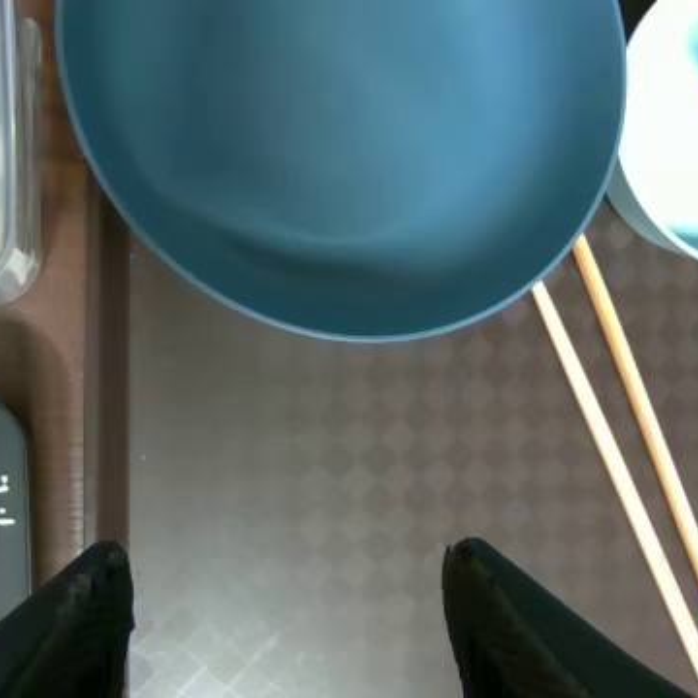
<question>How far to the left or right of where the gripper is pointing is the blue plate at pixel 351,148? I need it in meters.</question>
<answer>Right by 0.026 m.</answer>
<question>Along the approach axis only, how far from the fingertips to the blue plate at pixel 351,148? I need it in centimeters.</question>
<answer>Approximately 20.0 cm.</answer>
